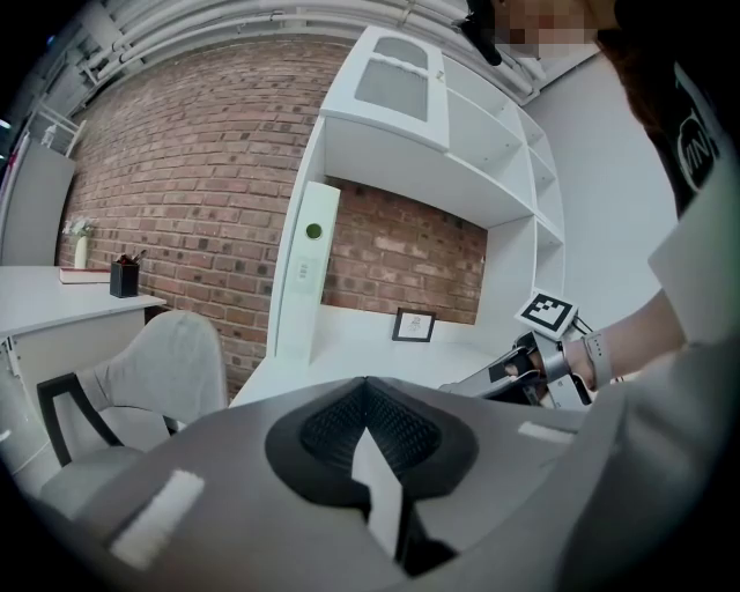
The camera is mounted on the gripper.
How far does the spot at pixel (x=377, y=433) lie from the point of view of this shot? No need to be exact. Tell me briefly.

Looks like 0.09 m.

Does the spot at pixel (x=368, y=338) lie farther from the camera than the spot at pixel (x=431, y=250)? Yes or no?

no

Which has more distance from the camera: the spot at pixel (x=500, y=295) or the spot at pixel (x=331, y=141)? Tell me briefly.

The spot at pixel (x=500, y=295) is the more distant one.

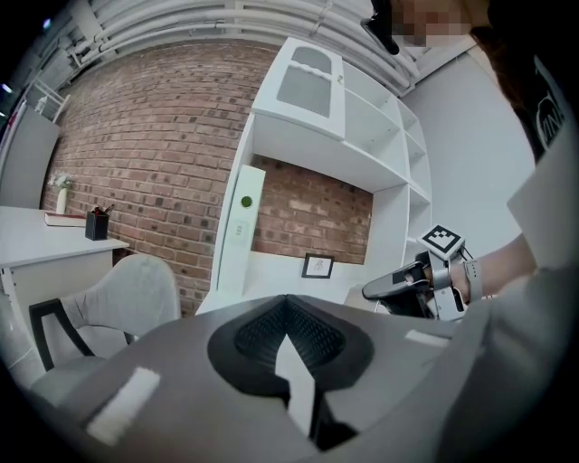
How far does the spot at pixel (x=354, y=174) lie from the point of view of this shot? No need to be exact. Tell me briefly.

Looks like 0.58 m.

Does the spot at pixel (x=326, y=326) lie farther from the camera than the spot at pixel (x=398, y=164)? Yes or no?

no

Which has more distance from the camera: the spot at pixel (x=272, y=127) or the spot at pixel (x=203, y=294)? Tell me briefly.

The spot at pixel (x=203, y=294) is the more distant one.

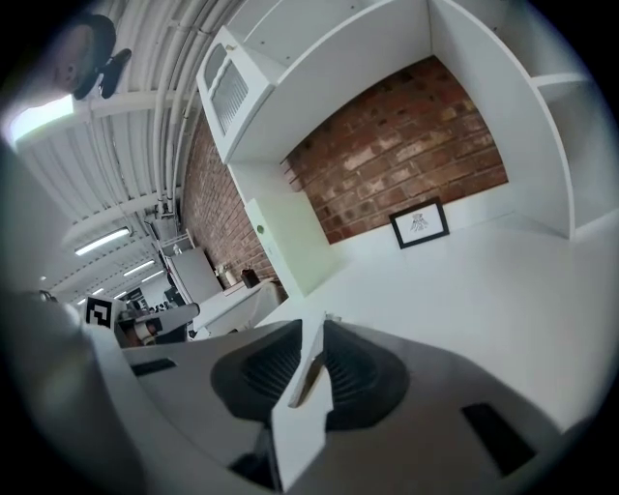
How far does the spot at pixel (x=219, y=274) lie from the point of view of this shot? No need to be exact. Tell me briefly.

Looks like 1.49 m.

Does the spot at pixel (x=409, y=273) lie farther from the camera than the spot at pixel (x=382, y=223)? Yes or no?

no

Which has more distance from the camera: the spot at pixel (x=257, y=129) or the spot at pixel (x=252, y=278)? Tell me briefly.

The spot at pixel (x=252, y=278) is the more distant one.

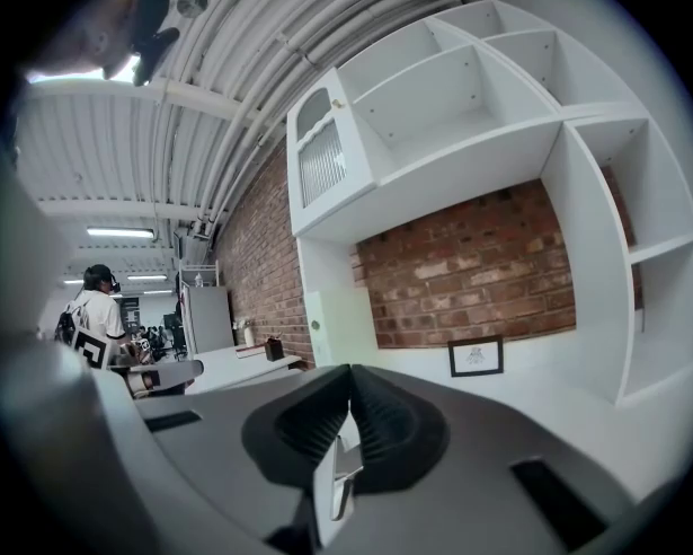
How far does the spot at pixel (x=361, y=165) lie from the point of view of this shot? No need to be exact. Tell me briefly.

Looks like 0.34 m.

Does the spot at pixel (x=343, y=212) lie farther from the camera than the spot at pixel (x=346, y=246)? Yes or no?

no

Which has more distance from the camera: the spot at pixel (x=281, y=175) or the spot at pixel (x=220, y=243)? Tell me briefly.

The spot at pixel (x=220, y=243) is the more distant one.

